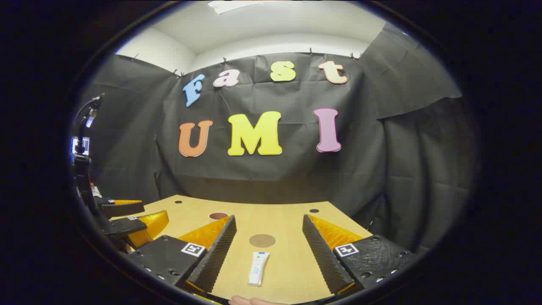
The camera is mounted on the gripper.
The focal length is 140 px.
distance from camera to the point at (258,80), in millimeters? 931mm
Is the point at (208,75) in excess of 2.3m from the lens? no
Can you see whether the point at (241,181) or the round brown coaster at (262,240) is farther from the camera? the point at (241,181)
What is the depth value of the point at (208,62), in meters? 1.090m
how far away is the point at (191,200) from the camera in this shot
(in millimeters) 807mm
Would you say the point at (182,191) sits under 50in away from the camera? yes
